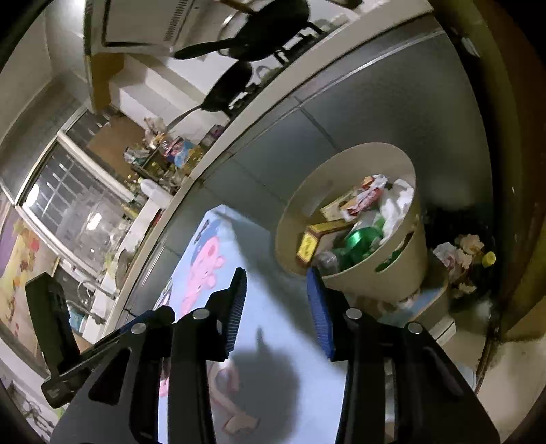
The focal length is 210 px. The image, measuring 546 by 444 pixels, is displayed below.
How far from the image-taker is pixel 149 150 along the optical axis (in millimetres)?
1210

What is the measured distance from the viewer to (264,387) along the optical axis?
0.500 ft

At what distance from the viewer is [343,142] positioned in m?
0.459

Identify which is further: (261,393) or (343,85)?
(343,85)

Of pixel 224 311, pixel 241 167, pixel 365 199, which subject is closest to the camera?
pixel 224 311

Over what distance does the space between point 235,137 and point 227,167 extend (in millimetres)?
216

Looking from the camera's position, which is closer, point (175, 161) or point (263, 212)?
point (263, 212)

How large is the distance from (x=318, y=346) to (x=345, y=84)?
421mm

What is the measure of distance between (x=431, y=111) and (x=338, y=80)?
0.625 feet

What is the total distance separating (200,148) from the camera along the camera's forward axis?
1.219 meters

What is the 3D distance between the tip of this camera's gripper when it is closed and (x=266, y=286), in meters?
0.106

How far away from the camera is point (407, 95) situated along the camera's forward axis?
27.5 cm

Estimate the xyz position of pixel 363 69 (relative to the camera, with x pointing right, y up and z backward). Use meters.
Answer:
(0.160, 0.278, -0.279)

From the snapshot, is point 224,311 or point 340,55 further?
point 340,55

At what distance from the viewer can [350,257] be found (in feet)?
0.862

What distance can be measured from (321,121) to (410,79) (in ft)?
0.753

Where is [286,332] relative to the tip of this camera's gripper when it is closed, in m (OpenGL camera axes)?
(0.009, -0.061, -0.042)

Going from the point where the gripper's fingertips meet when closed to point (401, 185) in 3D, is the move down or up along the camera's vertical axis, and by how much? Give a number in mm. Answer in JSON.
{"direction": "up", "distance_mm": 90}

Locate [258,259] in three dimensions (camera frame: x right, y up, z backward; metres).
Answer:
(-0.025, -0.053, -0.307)

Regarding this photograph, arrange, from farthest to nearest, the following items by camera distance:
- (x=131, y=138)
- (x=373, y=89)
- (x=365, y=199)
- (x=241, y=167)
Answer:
(x=131, y=138)
(x=241, y=167)
(x=373, y=89)
(x=365, y=199)

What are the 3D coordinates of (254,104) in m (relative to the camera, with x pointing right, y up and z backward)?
(-0.051, 0.292, -0.456)

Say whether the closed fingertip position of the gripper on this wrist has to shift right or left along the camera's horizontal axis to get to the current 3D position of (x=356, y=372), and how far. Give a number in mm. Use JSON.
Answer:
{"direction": "right", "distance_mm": 23}

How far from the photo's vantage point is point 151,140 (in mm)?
1219

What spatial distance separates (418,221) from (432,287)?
172 millimetres

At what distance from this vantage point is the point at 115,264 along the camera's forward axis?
114.5 cm

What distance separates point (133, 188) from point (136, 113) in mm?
584

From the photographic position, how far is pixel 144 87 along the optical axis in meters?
1.049
